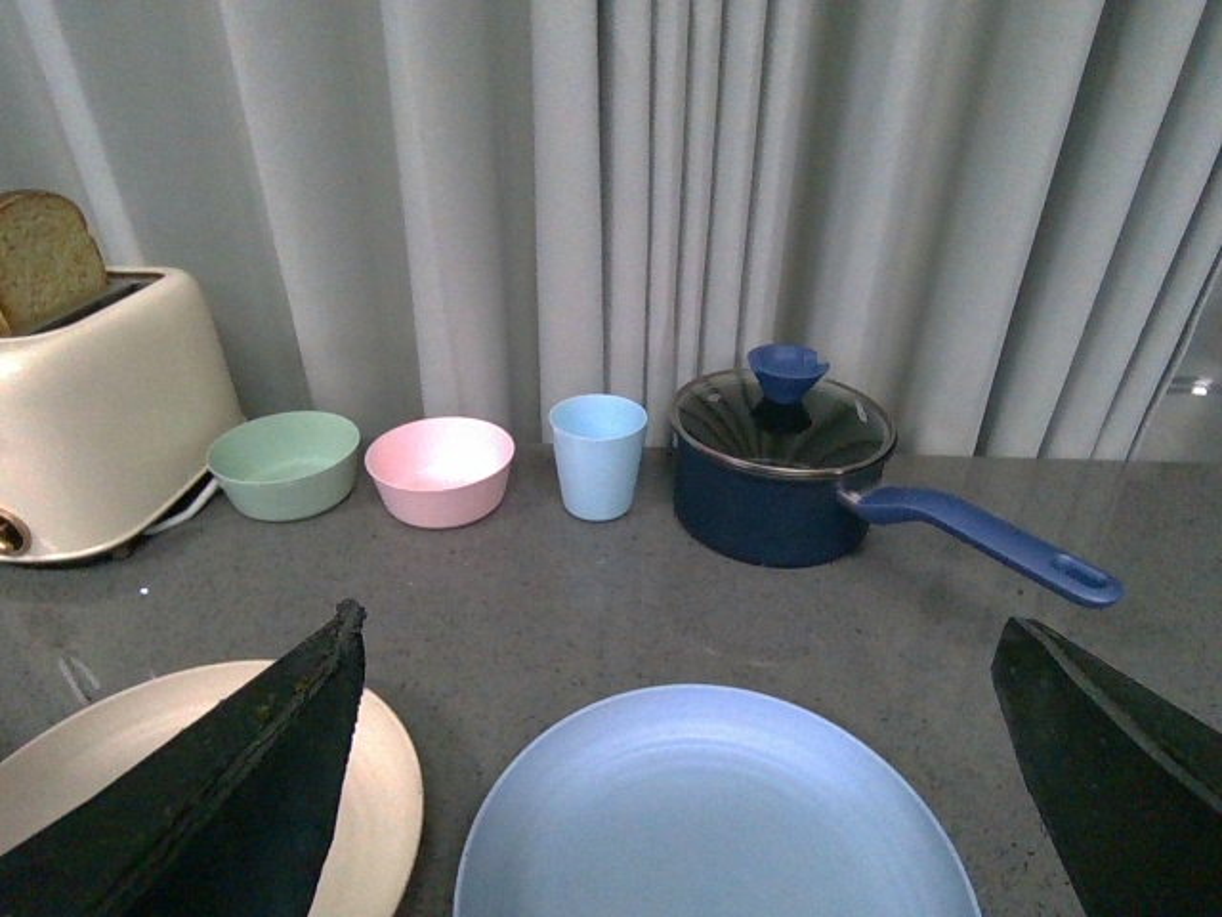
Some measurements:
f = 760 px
Operator: Bucketing x into two bins where bin 0 is the right half, which does the part of the cream-beige round plate located at (83, 753) fall in, column 1 or column 0?
Robot: Column 1
Operator: Suppose the long handle located at (1066, 574) gets bumped rightward in the photo. Does that move it toward the centre?
Robot: No
